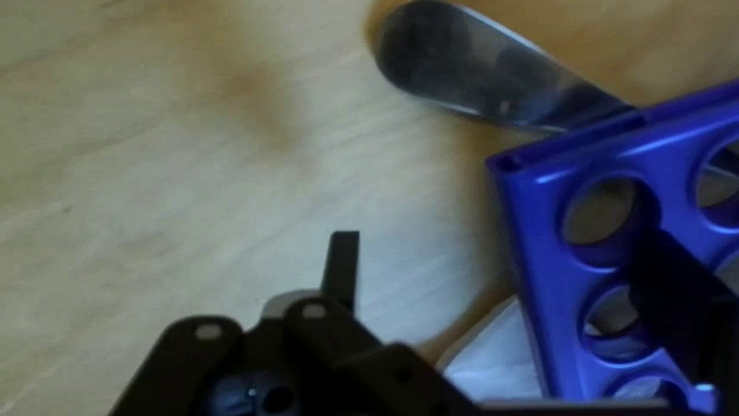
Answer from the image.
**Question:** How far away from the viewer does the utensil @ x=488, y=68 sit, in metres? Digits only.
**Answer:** 0.160

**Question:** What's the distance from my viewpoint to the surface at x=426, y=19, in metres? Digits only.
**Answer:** 0.151

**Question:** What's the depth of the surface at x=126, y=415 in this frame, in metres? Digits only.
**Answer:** 0.093

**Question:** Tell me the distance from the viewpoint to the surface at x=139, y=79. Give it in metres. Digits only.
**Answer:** 0.151

